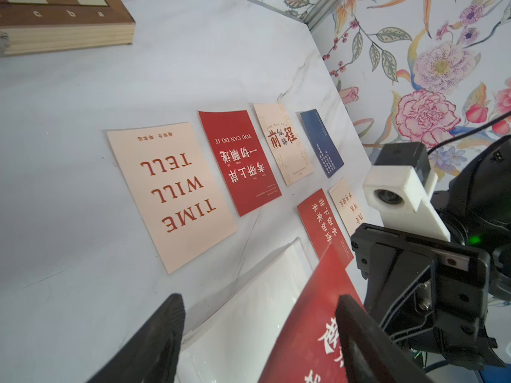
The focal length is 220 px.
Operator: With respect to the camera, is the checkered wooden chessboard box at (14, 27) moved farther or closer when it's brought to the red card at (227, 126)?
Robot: farther
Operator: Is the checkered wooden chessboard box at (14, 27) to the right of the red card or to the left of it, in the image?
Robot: left
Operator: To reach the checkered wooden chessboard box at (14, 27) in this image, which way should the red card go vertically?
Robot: up
